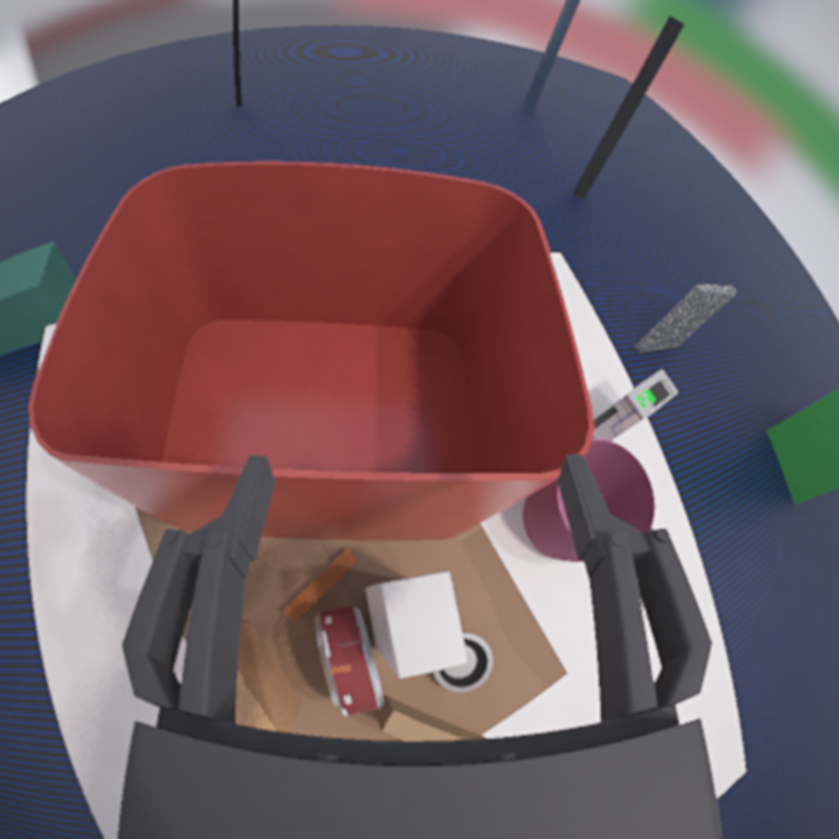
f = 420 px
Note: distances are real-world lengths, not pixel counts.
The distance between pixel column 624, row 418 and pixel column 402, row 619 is 11.7 inches.
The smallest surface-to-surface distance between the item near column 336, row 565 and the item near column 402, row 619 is 0.9 inches.
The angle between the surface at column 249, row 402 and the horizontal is 0 degrees.
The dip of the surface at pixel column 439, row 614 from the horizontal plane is 0 degrees.
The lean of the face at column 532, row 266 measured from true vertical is 0 degrees.
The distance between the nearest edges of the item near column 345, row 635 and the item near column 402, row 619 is 0.3 inches.
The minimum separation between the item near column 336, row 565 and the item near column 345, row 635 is 0.6 inches.
